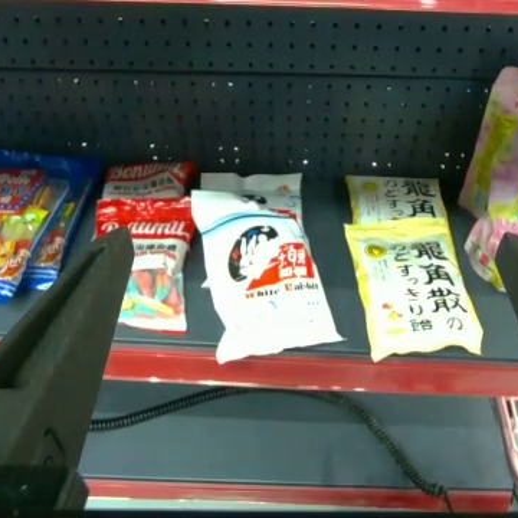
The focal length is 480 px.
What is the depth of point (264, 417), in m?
0.791
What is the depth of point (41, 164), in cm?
59.2
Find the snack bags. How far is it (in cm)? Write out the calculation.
Position in the image: (262, 266)
Edge pixels: (250, 202), (279, 352)
Size in pixels = sqrt((279 - 250)^2 + (352 - 202)^2) = 153 px
Real size: about 16.2 cm
Distance from the camera = focal length * real size / size in pixels = 480 * 16.2 / 153 = 50.8 cm
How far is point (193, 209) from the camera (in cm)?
50.3
